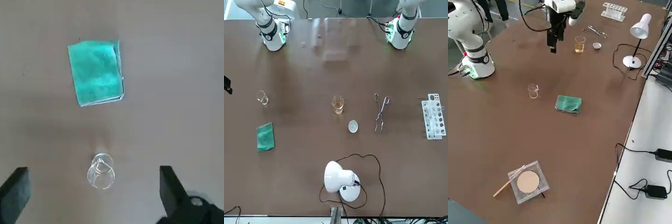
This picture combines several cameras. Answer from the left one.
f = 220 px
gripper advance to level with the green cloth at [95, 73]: 0.373 metres
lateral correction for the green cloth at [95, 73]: left
